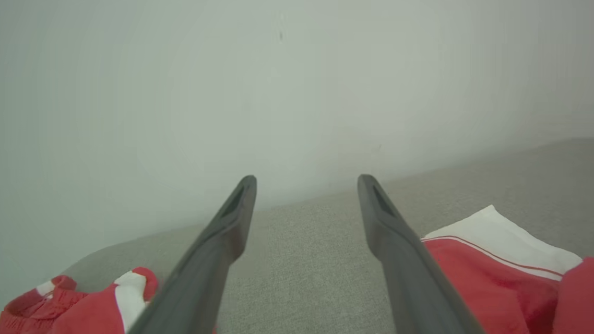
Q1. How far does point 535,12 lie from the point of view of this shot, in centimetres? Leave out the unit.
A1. 50.1

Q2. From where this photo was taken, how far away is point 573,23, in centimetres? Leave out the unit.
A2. 52.4

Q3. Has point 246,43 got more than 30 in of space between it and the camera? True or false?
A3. False.

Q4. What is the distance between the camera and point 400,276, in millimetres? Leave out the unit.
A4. 66

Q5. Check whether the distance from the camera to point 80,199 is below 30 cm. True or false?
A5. False.

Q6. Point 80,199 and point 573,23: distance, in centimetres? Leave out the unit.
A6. 111.8

